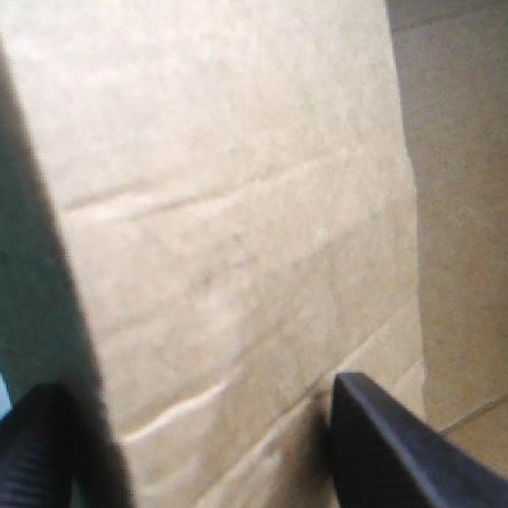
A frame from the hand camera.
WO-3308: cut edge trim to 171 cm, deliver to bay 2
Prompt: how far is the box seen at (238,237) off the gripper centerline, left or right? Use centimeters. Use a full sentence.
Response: Compared with the fingertips, the box seen at (238,237) sits off to the side by 0.6 centimetres right.

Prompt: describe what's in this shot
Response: A close-up of creased brown cardboard, brightly lit in the middle, with more cardboard in shadow on the right.

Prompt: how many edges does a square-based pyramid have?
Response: A square-based pyramid has eight edges.

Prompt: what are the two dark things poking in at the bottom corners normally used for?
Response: They look like gripper fingers, used for grasping and holding objects.

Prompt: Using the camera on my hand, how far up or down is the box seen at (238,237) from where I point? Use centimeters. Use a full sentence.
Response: The gripper's vertical error to the box seen at (238,237), expressed in its own frame, is 3.6 centimetres up.

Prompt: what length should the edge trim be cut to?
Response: 171 cm

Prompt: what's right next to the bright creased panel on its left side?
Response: A dark green, blurry area is next to it on the left.

